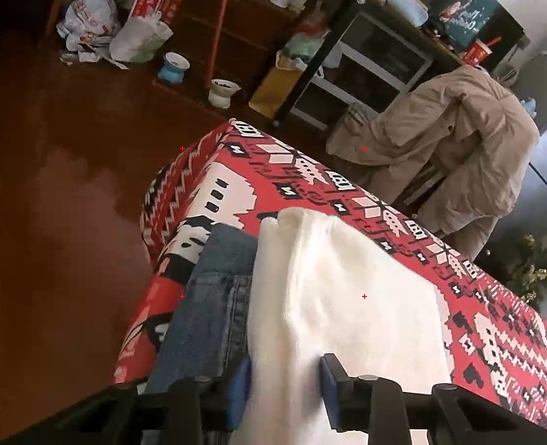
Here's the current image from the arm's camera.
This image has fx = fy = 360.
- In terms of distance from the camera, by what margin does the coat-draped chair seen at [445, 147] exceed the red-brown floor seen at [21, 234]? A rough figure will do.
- 33 cm
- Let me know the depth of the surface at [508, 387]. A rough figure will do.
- 35 cm
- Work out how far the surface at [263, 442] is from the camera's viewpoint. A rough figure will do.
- 11 cm
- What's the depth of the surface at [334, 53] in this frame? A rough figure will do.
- 156 cm
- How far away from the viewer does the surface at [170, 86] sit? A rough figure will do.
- 148 cm
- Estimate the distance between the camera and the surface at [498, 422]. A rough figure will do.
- 6 cm
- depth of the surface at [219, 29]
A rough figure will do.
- 128 cm
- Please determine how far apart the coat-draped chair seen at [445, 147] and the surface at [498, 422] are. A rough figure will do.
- 115 cm
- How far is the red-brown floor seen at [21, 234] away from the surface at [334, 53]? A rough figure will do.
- 147 cm
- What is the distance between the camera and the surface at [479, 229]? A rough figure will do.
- 114 cm
